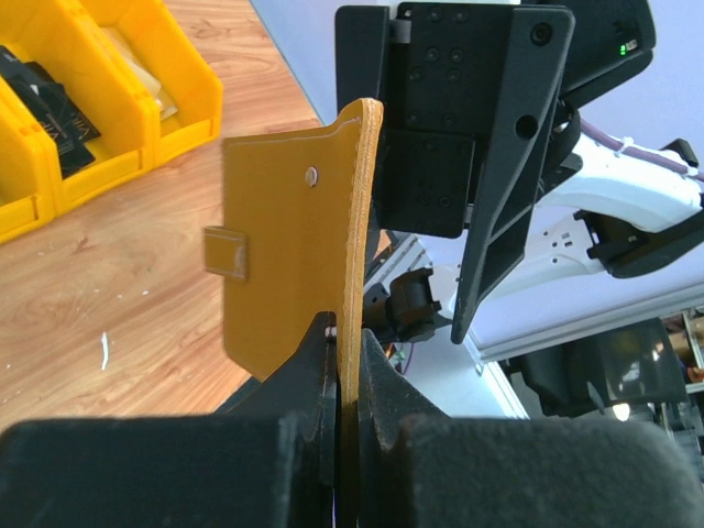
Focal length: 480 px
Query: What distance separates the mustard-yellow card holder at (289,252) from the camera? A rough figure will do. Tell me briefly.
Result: Roughly 7 in.
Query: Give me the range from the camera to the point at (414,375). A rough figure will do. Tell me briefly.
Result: Roughly 31 in from the viewpoint.
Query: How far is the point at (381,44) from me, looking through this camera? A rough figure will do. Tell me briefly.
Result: 7 in, roughly.
